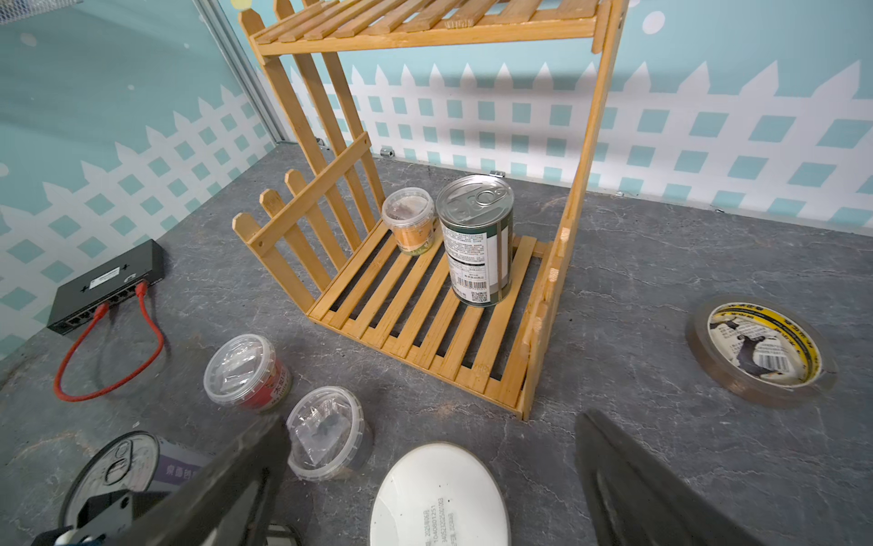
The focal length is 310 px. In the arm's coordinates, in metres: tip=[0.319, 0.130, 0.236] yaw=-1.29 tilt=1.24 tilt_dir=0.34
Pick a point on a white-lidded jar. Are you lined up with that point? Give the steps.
White-lidded jar: at (438, 502)
Going straight down, the gripper lands at: (465, 509)
Error right in the image ≈ -0.018 m
Error up in the image ≈ 0.004 m
Image right, in the arm's axes = (cos(yaw), sin(yaw)) = (cos(-1.29), sin(-1.29)) = (0.277, -0.961)
Image up, in the arm's axes = (-sin(yaw), cos(yaw)) = (0.961, 0.277)
Move = error right × image right + error up × image up = -0.018 × (0.277, -0.961) + 0.004 × (0.961, 0.277) = (-0.001, 0.018) m
Goal = tip + move = (0.319, 0.130) + (-0.001, 0.018) = (0.318, 0.148) m
Length of the move = √((-0.001)² + 0.018²) = 0.018 m
Lined up (within 0.02 m)? 0.018 < 0.02, so yes
